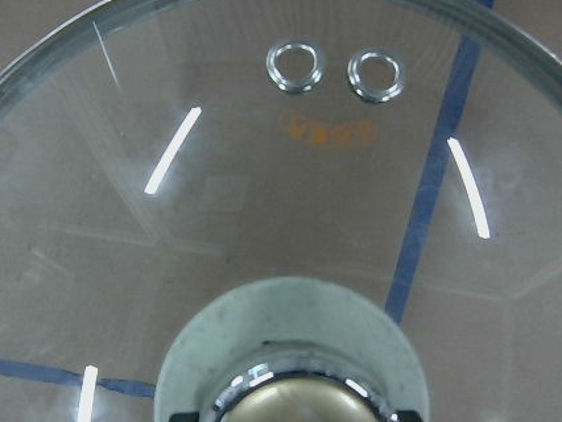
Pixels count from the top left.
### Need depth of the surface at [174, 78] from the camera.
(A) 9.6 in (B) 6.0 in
(A)

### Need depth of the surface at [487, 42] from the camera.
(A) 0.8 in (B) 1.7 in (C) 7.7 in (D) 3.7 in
(C)

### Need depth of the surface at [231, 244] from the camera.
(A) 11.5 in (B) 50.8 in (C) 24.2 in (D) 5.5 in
(A)

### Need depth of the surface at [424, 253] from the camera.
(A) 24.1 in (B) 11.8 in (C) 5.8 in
(B)

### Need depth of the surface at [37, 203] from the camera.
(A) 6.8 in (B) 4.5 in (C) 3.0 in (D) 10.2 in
(D)

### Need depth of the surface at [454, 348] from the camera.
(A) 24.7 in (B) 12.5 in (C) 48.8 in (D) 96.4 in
(B)

